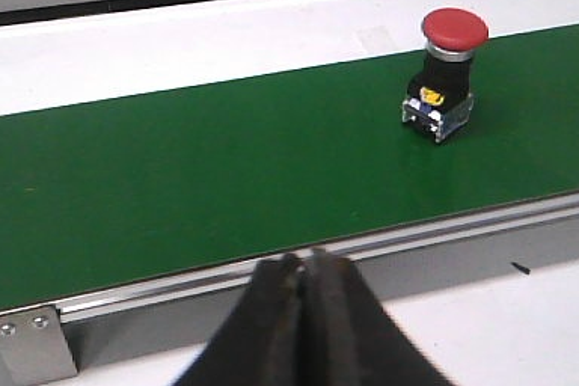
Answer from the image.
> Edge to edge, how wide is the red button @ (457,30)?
3.7 cm
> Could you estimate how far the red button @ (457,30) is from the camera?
42.1 cm
